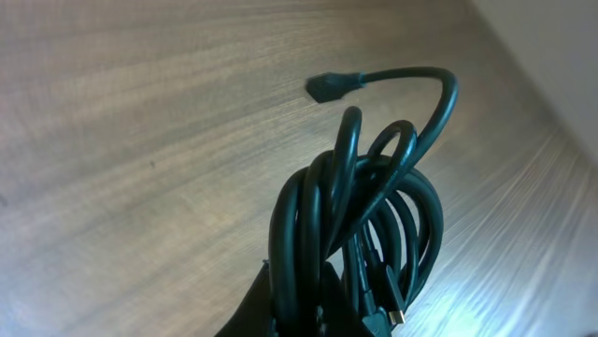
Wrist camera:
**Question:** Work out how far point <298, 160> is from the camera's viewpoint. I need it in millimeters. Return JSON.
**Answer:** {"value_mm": 341}

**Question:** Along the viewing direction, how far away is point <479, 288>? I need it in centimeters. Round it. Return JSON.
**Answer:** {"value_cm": 38}

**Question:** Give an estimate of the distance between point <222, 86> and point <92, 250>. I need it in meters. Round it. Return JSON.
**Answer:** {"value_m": 0.20}

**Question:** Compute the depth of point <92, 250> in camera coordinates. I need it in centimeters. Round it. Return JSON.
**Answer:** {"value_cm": 23}

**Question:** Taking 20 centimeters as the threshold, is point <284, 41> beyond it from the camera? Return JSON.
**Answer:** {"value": true}

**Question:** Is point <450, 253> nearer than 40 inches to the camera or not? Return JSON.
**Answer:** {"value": true}

